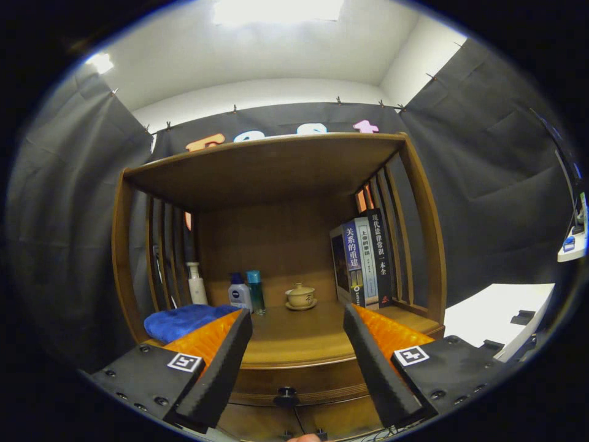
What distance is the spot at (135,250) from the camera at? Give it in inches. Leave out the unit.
32.6
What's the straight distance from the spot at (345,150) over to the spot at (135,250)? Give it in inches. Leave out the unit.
44.0
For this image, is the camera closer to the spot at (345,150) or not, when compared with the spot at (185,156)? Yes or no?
no
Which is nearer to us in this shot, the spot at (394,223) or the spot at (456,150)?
spot at (394,223)
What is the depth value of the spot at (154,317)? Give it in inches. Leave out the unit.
10.8
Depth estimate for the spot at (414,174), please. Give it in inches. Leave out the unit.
12.2
